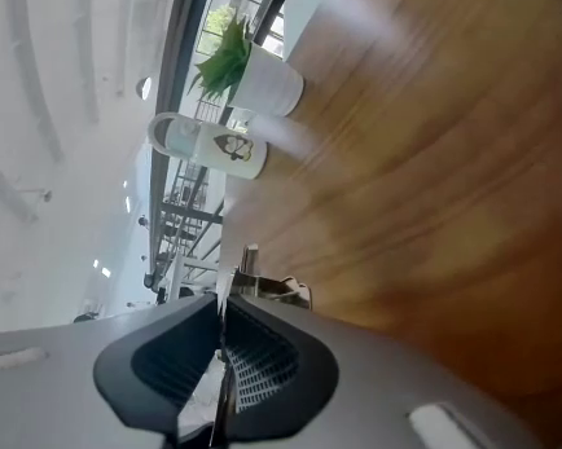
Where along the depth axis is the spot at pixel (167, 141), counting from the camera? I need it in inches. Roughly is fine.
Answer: 11 in.
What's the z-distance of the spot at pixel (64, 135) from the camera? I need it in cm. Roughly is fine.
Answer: 203 cm.
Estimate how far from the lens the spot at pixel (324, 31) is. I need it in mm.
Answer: 228 mm.
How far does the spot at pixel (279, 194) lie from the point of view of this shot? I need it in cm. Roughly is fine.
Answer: 29 cm.
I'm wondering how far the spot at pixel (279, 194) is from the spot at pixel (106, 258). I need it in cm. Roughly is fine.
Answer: 428 cm.
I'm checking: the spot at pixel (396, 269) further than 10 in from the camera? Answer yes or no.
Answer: No.
